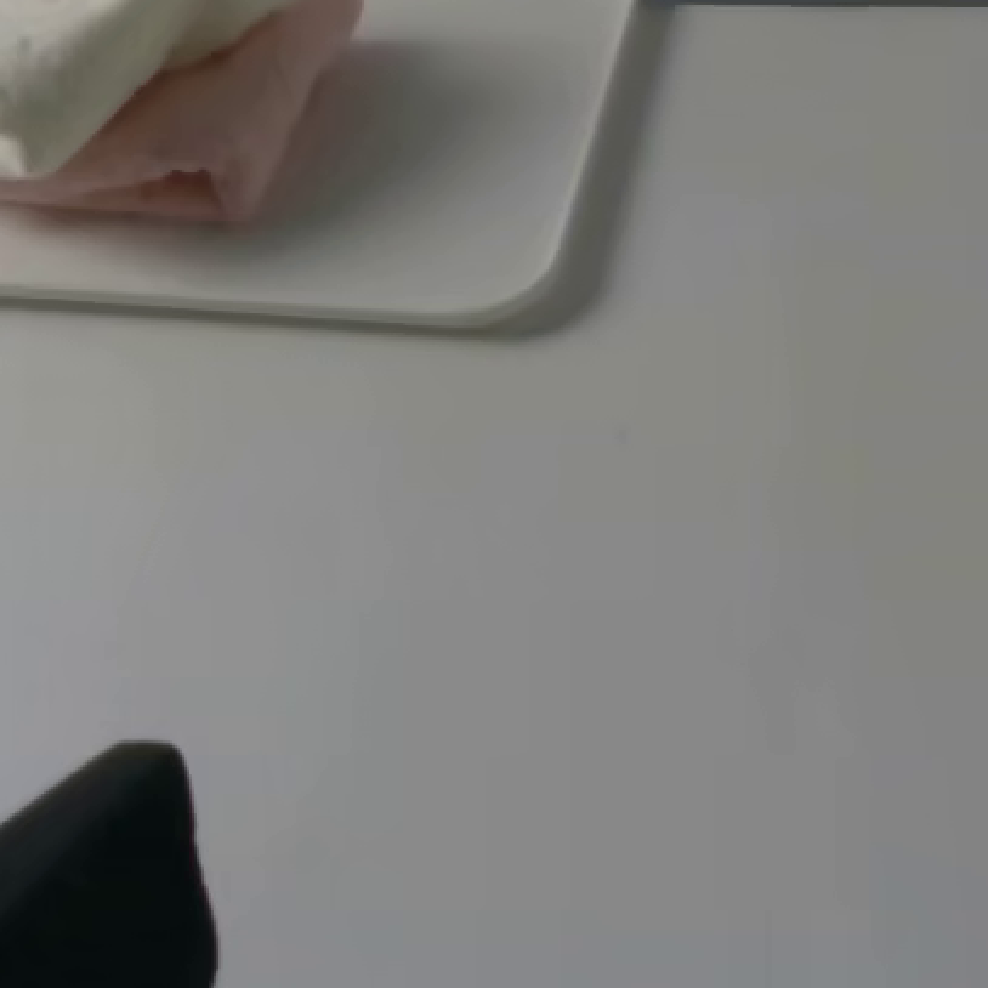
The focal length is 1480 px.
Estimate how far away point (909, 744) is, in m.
0.415
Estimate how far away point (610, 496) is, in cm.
47.5
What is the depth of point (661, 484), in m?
0.479
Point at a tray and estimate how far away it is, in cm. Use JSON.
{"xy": [474, 188], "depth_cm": 58.8}
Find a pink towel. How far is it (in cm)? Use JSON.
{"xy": [207, 142], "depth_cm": 55.4}
